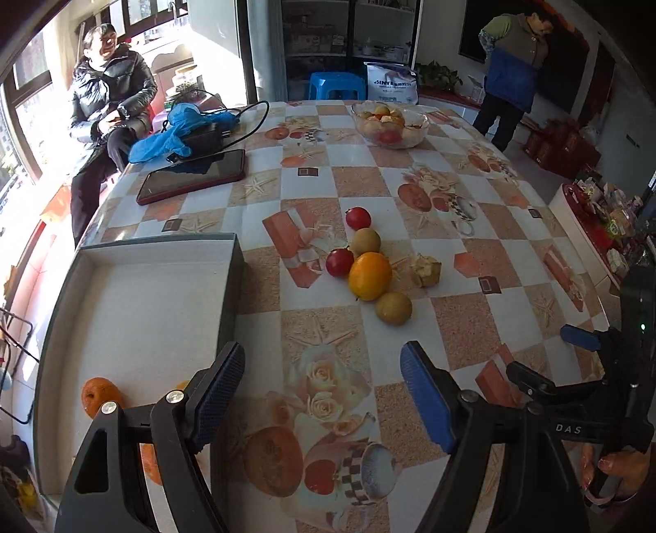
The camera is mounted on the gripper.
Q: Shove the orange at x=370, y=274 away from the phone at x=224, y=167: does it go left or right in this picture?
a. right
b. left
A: a.
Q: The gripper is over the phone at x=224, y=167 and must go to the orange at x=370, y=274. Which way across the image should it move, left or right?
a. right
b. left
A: a.
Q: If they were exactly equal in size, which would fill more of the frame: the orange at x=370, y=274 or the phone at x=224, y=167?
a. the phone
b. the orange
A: b.
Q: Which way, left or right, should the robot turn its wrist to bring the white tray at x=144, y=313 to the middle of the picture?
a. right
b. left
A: b.
